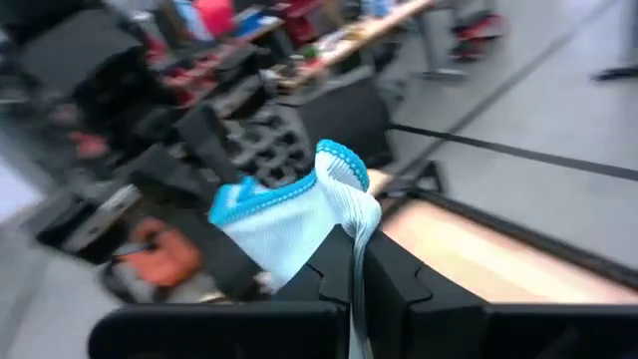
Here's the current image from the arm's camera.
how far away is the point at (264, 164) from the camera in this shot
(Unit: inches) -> 89.7
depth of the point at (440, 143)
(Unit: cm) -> 222.8
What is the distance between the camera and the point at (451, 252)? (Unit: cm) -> 52.3
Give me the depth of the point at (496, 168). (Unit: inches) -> 71.5
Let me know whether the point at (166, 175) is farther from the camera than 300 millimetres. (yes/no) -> No
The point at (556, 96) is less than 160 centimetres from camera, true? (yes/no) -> No
